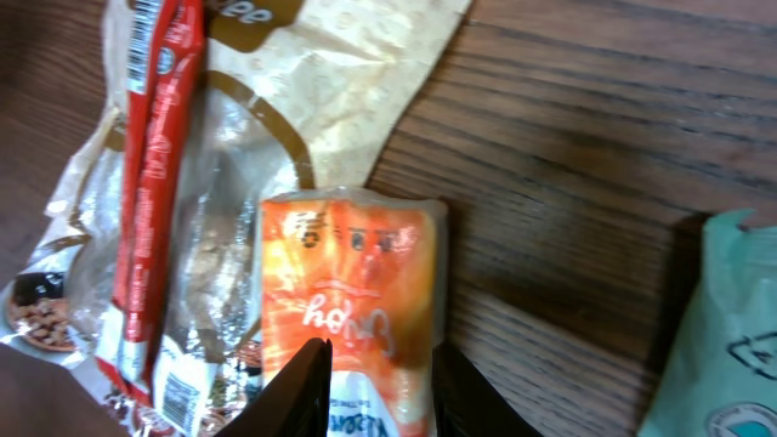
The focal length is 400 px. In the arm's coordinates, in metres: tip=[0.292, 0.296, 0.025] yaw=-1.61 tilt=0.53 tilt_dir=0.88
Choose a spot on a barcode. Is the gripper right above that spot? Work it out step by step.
Barcode: pixel (182, 395)
Going straight down, the gripper lands at: (394, 350)
Error right in the image ≈ -0.085 m
Error up in the image ≈ -0.036 m
Image right, in the arm's axes = (cos(yaw), sin(yaw)) = (cos(-1.61), sin(-1.61)) = (-0.039, -0.999)
Image up, in the arm's axes = (-sin(yaw), cos(yaw)) = (0.999, -0.039)
Move = error right × image right + error up × image up = -0.085 × (-0.039, -0.999) + (-0.036) × (0.999, -0.039) = (-0.033, 0.086) m
New position = tip + move = (0.292, 0.296) + (-0.033, 0.086) = (0.259, 0.382) m
Distance to move = √((-0.033)² + 0.086²) = 0.092 m
Lined up (within 0.02 m)? 0.092 ≥ 0.02, so no
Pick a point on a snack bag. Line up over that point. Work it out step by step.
Snack bag: pixel (355, 242)
Going straight down, the gripper lands at: (394, 350)
Error right in the image ≈ -0.011 m
Error up in the image ≈ 0.027 m
Image right, in the arm's axes = (cos(yaw), sin(yaw)) = (cos(-1.61), sin(-1.61)) = (-0.039, -0.999)
Image up, in the arm's axes = (-sin(yaw), cos(yaw)) = (0.999, -0.039)
Move = error right × image right + error up × image up = -0.011 × (-0.039, -0.999) + 0.027 × (0.999, -0.039) = (0.027, 0.010) m
New position = tip + move = (0.292, 0.296) + (0.027, 0.010) = (0.319, 0.306) m
Distance to move = √(0.027² + 0.010²) = 0.029 m
Lined up before moving (within 0.02 m)? 0.029 ≥ 0.02, so no
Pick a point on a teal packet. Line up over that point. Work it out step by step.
Teal packet: pixel (716, 396)
Going straight down, the gripper lands at: (394, 350)
Error right in the image ≈ 0.067 m
Error up in the image ≈ 0.002 m
Image right, in the arm's axes = (cos(yaw), sin(yaw)) = (cos(-1.61), sin(-1.61)) = (-0.039, -0.999)
Image up, in the arm's axes = (-sin(yaw), cos(yaw)) = (0.999, -0.039)
Move = error right × image right + error up × image up = 0.067 × (-0.039, -0.999) + 0.002 × (0.999, -0.039) = (-0.001, -0.067) m
New position = tip + move = (0.292, 0.296) + (-0.001, -0.067) = (0.291, 0.229) m
Distance to move = √((-0.001)² + (-0.067)²) = 0.067 m
Lined up before moving (within 0.02 m)? 0.067 ≥ 0.02, so no
